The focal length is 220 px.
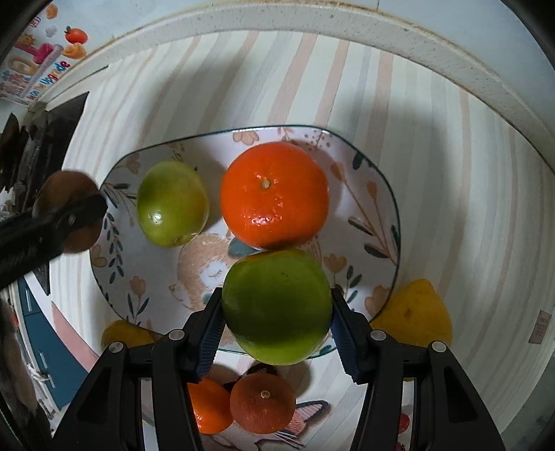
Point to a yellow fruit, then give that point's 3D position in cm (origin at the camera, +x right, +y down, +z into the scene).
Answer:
[415, 313], at (8.0, 5.0, 10.0)

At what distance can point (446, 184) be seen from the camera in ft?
0.47

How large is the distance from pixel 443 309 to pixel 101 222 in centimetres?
24.5

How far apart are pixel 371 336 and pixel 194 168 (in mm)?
165

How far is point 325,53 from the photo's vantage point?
0.16m

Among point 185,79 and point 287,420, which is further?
point 185,79

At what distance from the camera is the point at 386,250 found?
4.98 inches

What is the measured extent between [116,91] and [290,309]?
0.36 metres

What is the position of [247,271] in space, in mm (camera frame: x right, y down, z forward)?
(-13, 20, 95)

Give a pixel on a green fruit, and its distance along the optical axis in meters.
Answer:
(276, 306), 0.085 meters

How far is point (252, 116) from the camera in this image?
0.17 metres

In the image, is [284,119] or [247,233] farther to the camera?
[284,119]

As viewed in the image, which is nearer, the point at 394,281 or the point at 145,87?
the point at 394,281

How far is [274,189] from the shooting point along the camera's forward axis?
10.7 cm

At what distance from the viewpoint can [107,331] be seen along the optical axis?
0.14m

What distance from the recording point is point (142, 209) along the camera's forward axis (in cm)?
12.3

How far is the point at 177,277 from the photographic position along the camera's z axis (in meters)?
0.17

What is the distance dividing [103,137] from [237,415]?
34.6 centimetres

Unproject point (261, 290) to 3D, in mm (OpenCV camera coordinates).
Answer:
(-6, 27, 88)

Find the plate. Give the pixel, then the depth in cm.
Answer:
(370, 195), 13.2 cm
